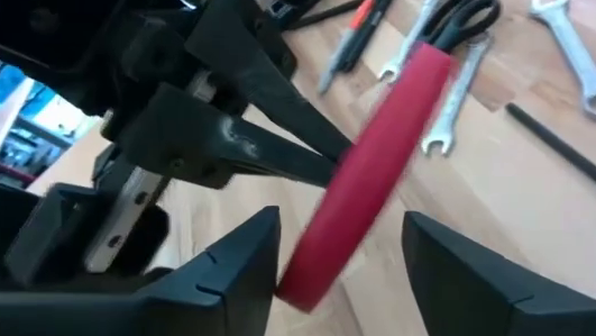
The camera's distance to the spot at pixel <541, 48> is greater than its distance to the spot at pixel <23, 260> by 0.132 m.
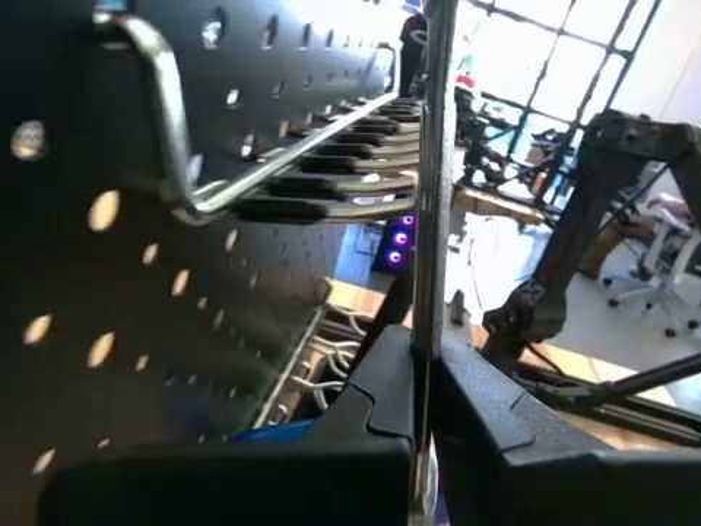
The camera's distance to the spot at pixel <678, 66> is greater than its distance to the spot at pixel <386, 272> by 1.111 m.
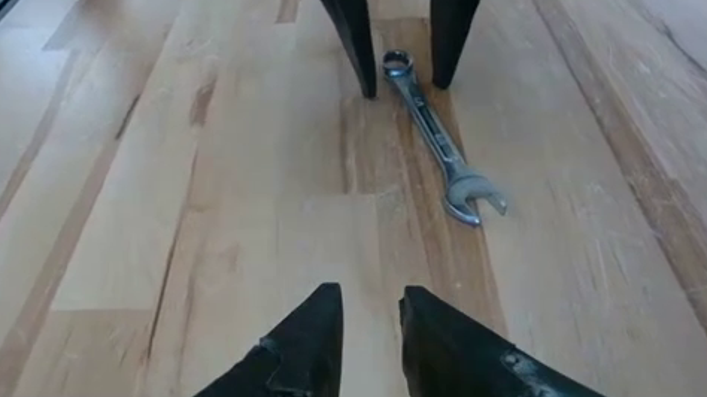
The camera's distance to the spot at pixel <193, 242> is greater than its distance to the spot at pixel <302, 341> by 0.130 m.
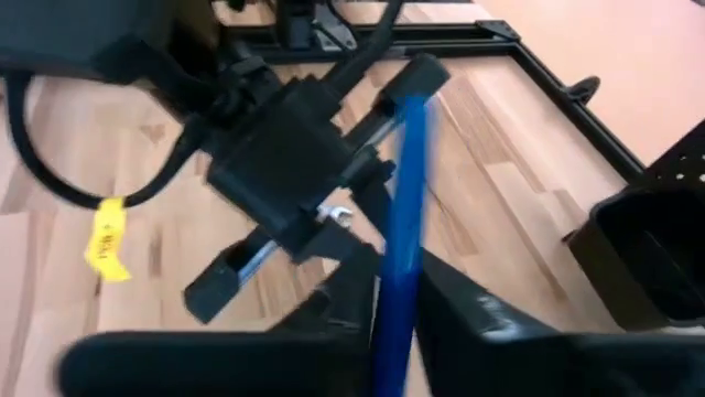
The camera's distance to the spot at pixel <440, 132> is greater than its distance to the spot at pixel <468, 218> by 0.079 m.
